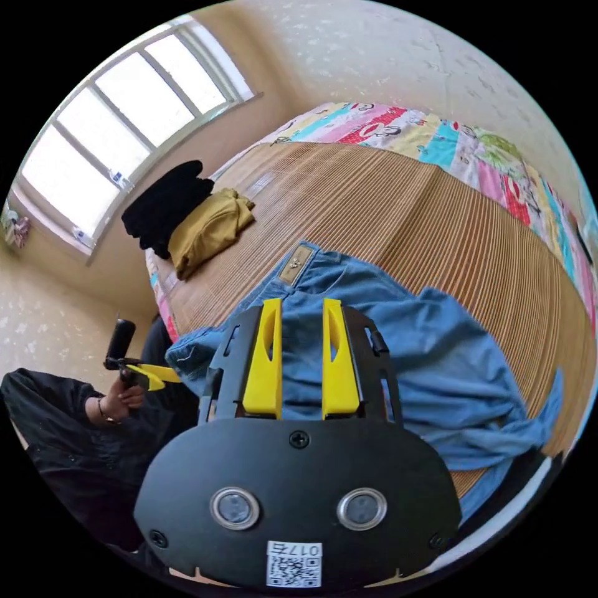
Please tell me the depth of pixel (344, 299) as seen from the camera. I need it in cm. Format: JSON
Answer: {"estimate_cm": 27.9}
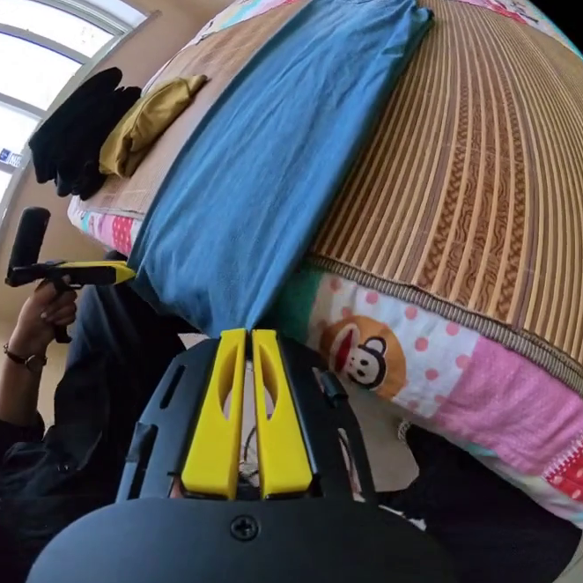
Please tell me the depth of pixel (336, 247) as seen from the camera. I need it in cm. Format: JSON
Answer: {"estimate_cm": 19.2}
